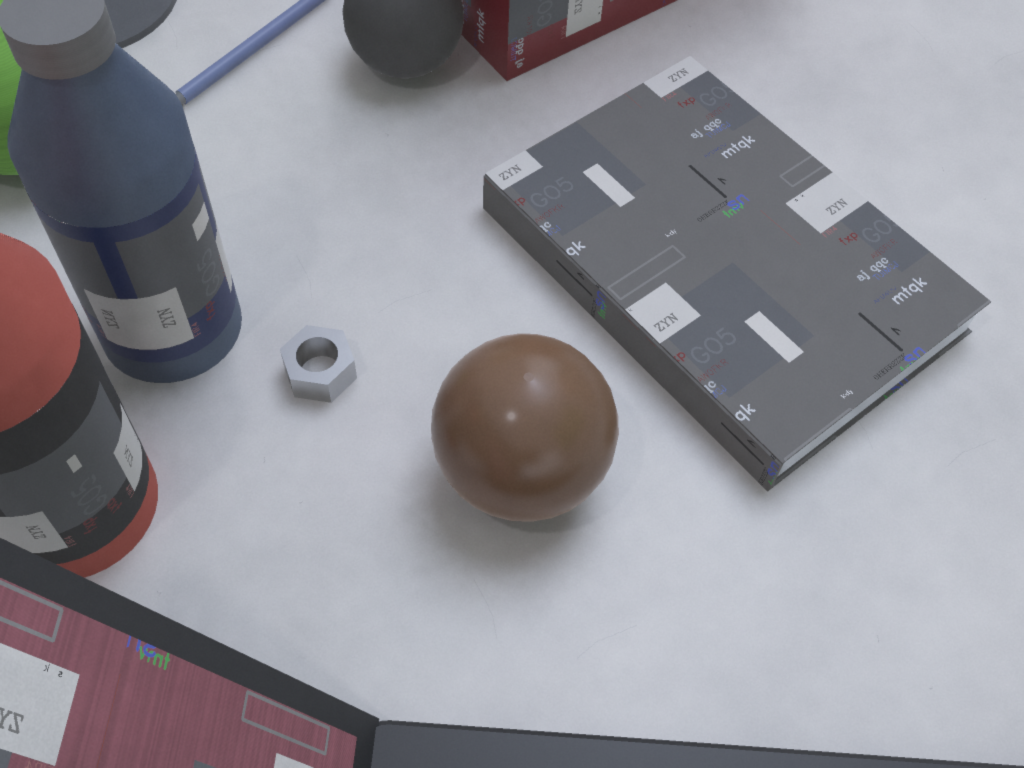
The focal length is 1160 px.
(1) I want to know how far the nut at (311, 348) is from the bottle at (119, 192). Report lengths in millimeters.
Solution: ~114 millimeters.
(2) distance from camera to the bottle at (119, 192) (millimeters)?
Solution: ~364 millimeters.
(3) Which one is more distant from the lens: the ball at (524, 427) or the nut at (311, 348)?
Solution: The nut.
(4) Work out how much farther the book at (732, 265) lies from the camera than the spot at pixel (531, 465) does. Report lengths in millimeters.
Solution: ~88 millimeters.
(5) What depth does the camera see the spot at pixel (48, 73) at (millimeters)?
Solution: ~337 millimeters.
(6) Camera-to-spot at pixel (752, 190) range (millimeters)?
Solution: ~489 millimeters.
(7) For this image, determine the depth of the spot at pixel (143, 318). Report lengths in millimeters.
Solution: ~418 millimeters.
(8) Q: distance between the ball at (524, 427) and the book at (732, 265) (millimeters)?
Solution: ~139 millimeters.
